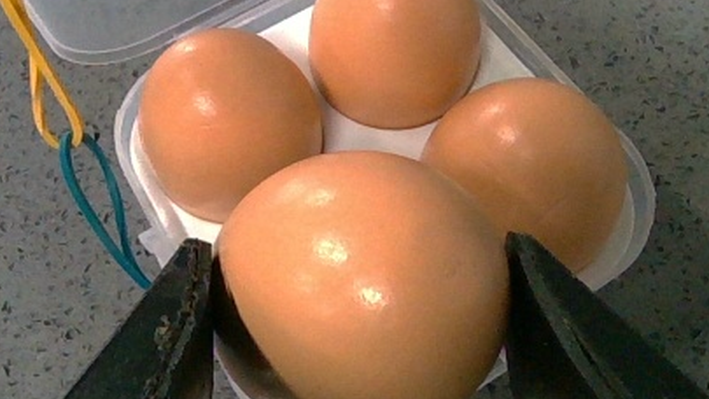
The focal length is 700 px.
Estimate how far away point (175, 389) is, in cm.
7.5
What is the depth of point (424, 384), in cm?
8.3
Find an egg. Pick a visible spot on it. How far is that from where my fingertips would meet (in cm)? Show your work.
Where the fingertips would meet: pixel (339, 261), depth ≈ 10.0 cm
Egg: pixel (231, 114), depth ≈ 14.6 cm
Forward = object depth - fingertip depth = 14.6 - 10.0 = 4.6 cm
Right of the fingertips ≈ -1.9 cm
Down from the fingertips ≈ -2.1 cm
Straight-line distance = √(forward² + right² + down²) = √(4.6² + (-1.9)² + (-2.1)²) = 5.4 cm
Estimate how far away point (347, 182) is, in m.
0.094
